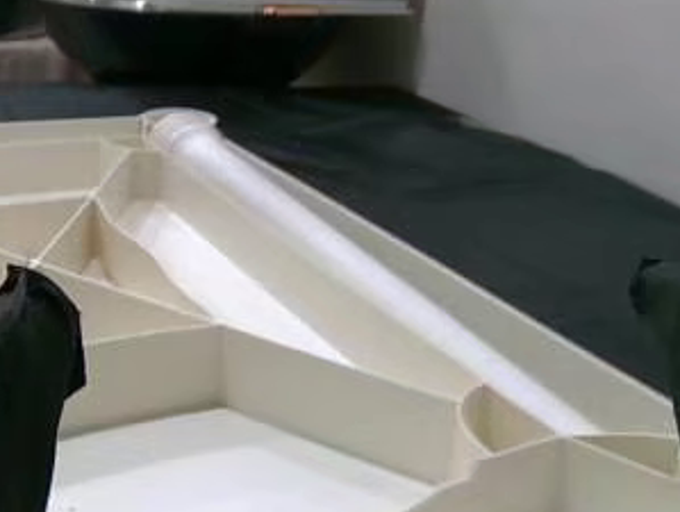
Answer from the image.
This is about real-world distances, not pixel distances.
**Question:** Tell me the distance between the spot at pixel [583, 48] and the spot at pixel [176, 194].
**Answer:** 40.0cm.

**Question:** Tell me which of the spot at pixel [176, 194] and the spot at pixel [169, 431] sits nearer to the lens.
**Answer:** The spot at pixel [169, 431].

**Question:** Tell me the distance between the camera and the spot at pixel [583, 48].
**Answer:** 78.2cm.

